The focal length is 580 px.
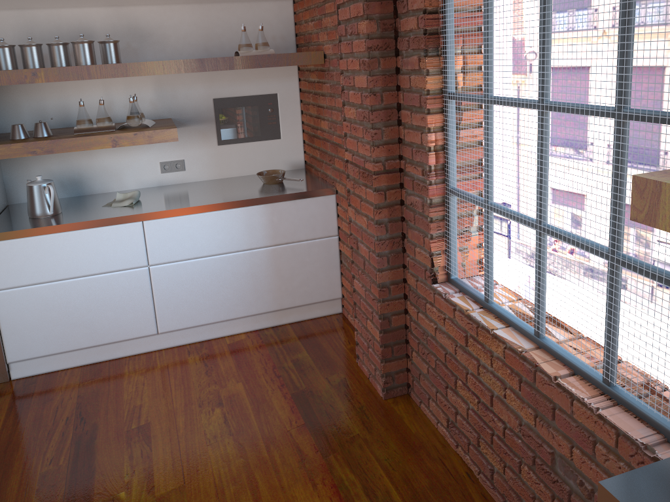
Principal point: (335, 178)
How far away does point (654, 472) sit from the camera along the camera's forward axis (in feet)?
3.67

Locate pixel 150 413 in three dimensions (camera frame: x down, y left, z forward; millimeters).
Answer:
(1170, 920, 2866)

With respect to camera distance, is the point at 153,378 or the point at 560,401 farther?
the point at 153,378

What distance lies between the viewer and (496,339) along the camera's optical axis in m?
2.05

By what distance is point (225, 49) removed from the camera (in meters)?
3.96

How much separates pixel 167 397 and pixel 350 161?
61.1 inches

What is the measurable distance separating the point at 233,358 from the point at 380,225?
4.38ft

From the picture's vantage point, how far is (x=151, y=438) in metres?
2.67

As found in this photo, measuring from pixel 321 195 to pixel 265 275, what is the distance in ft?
1.99

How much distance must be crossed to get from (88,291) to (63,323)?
8.8 inches

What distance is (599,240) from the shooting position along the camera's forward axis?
581 centimetres

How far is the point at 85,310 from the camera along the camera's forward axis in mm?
3290

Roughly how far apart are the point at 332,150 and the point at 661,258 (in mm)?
3531

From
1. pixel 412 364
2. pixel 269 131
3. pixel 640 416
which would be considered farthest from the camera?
pixel 269 131

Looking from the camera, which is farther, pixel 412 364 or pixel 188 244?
pixel 188 244

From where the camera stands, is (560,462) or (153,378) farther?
(153,378)

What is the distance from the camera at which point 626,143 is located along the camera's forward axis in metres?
1.44

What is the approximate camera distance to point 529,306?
2231 mm

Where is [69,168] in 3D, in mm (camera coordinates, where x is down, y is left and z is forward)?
(-68, 1744, 3785)

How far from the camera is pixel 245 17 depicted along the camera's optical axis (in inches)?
156

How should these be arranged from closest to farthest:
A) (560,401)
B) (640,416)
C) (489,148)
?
(640,416) < (560,401) < (489,148)

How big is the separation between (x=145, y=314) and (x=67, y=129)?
1.27 m

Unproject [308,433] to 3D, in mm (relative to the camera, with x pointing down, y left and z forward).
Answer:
(1170, 122, 2645)
